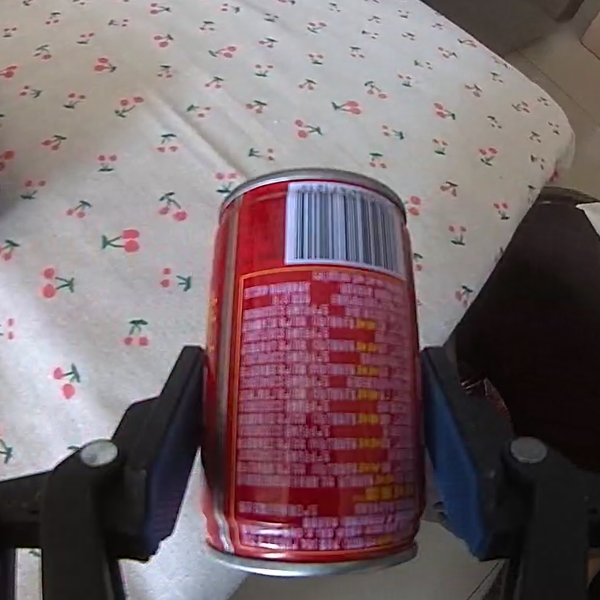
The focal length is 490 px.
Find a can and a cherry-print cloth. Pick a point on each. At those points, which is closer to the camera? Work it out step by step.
Can: at (312, 452), depth ≈ 8.3 cm
Cherry-print cloth: at (127, 92), depth ≈ 25.1 cm
Comparison: 8.3 < 25.1
Closer: can
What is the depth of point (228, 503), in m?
0.083
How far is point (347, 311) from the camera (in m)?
0.096
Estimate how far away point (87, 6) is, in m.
0.288
